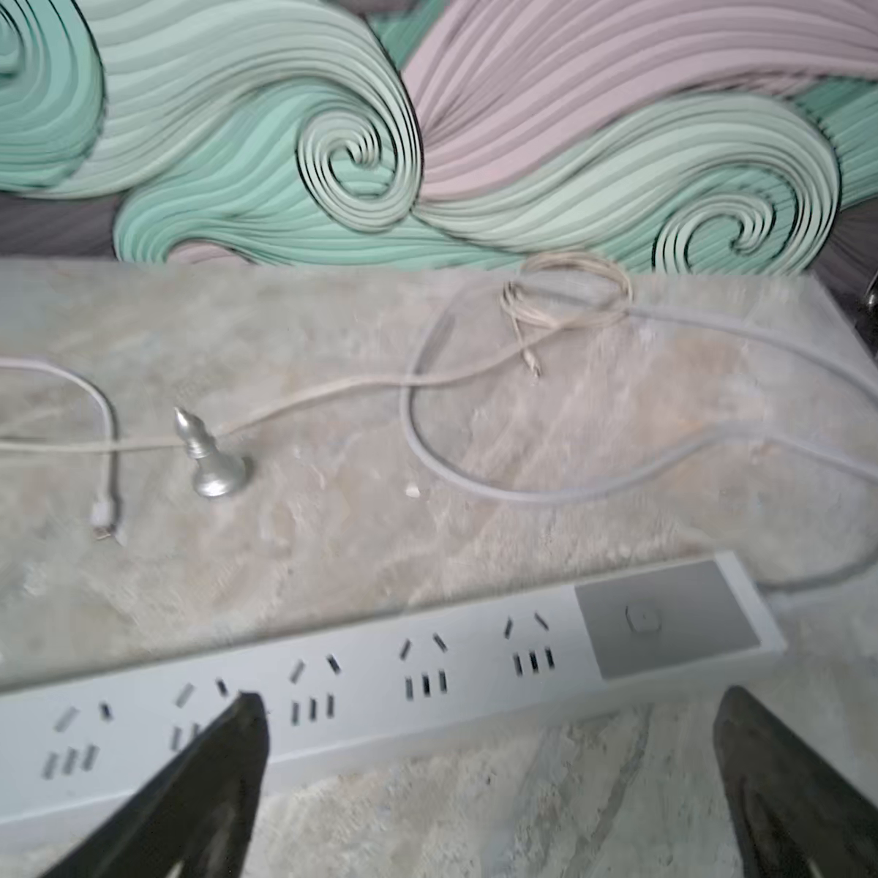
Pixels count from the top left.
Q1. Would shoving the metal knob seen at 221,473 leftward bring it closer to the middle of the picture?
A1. No.

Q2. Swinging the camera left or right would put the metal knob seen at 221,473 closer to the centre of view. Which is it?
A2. Left.

